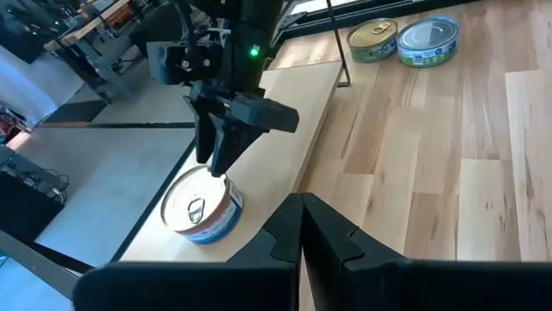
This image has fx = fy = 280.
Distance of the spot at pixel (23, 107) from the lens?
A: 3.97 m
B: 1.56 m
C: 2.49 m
A
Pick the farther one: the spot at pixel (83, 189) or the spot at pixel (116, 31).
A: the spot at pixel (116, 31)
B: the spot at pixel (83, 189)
A
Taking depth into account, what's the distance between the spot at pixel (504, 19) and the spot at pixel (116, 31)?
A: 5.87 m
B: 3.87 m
B
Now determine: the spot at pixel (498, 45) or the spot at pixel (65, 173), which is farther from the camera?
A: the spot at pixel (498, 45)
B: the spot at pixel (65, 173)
B
